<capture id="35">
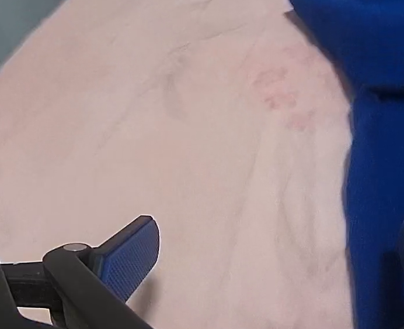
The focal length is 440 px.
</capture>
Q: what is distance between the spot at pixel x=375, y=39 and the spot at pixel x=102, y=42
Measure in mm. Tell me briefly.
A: That's roughly 262 millimetres.
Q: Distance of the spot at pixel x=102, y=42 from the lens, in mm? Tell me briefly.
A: Approximately 406 millimetres.
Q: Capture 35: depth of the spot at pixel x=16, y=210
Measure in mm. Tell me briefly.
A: Somewhere near 260 millimetres.
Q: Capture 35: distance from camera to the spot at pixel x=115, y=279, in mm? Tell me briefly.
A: Looks like 119 millimetres.
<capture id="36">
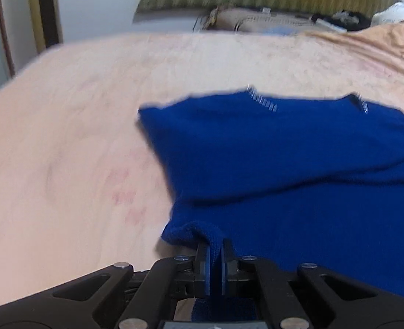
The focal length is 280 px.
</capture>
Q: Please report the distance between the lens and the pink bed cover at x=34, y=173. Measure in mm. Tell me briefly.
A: Approximately 244 millimetres.
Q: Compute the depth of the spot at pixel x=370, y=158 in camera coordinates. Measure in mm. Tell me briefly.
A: Roughly 255 millimetres from the viewpoint.
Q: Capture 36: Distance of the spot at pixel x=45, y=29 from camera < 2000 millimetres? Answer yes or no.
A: yes
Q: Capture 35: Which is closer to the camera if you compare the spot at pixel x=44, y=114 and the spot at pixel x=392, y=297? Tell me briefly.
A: The spot at pixel x=392, y=297 is closest.
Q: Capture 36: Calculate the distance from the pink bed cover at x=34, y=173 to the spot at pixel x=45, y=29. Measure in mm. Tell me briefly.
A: 1048 millimetres
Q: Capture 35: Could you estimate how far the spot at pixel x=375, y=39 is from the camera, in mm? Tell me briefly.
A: Maybe 249 millimetres.
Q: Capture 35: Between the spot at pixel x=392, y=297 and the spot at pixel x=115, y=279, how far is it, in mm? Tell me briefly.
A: 100 millimetres or so.
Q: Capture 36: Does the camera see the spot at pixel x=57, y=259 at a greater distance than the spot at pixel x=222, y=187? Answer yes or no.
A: no
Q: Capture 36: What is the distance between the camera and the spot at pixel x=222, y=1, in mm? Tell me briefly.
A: Roughly 1292 millimetres from the viewpoint.
